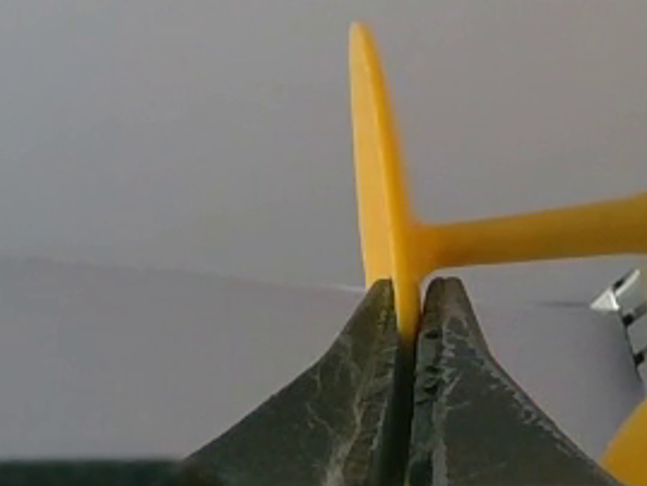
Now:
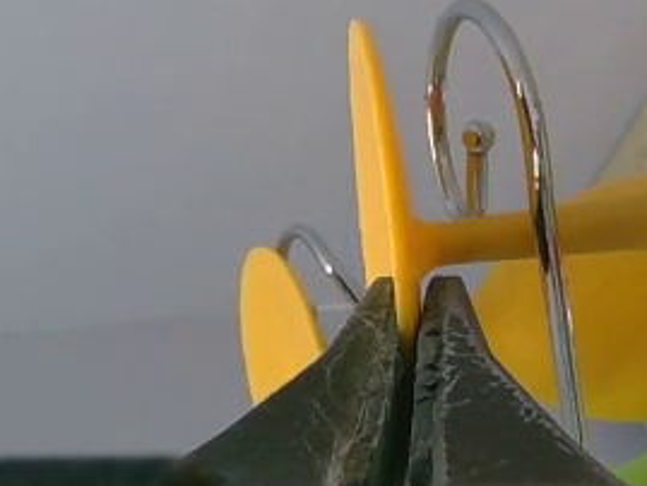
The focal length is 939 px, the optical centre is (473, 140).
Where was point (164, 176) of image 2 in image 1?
[235, 135]
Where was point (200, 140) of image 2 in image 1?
[283, 106]
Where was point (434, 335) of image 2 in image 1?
on the gripper
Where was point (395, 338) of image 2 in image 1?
on the gripper
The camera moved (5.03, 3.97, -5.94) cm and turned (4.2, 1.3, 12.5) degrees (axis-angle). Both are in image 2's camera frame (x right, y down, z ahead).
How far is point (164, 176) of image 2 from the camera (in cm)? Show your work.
Match in image 1: (235, 135)
Lens distortion: small
Corrected for the turn = (235, 135) rotated by (-4.2, -1.3, -12.5) degrees = (223, 258)
Shift in y = 258 − 176 = 82 px
Pixels from centre = 258 − 140 = 118 px
Depth = (focal length × move down − pixels from centre × move ahead) / shift = (939 × 3.97 − 118 × (-5.94)) / 82 = (3727.83 − (-700.92)) / 82 = 4428.75 / 82 = 54.0 cm
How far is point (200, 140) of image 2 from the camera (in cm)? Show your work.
Match in image 1: (283, 106)
Lens distortion: small
Corrected for the turn = (283, 106) rotated by (-4.2, -1.3, -12.5) degrees = (265, 219)
Shift in y = 219 − 140 = 79 px
Pixels from centre = 219 − 140 = 79 px
Depth = (focal length × move down − pixels from centre × move ahead) / shift = (939 × 3.97 − 79 × (-5.94)) / 79 = (3727.83 − (-469.26)) / 79 = 4197.09 / 79 = 53.1 cm
